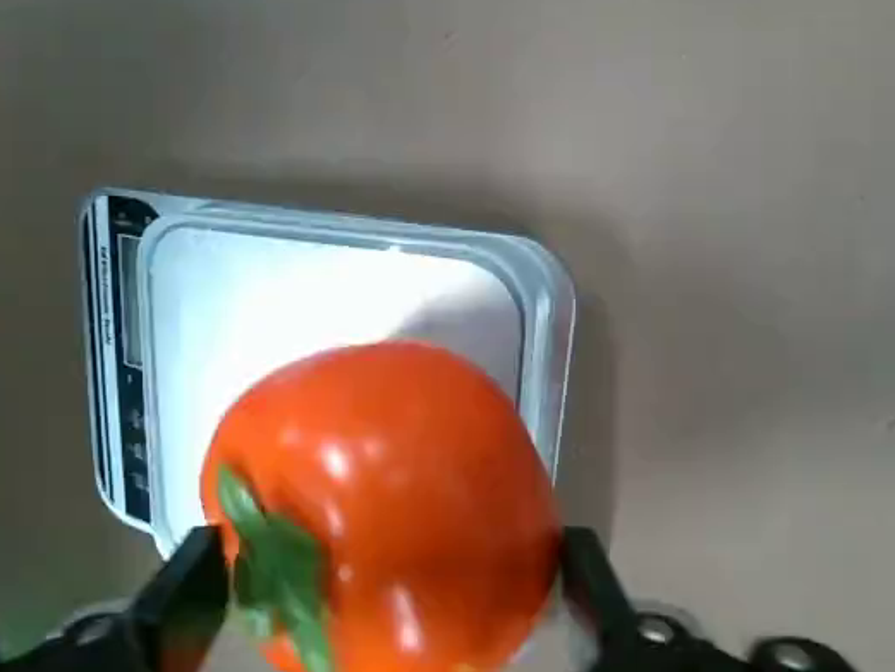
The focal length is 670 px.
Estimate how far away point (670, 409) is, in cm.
20.4
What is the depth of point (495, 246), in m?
0.179
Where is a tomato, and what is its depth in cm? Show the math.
Position in the image: (387, 447)
Edges: (281, 370), (511, 655)
Apparent size = √((511 − 281)² + (655 − 370)²) = 366 px
Real size ≈ 7.5 cm
Depth = focal length × real size / apparent size = 670 × 7.5 / 366 = 13.7 cm
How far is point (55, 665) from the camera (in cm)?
9.3
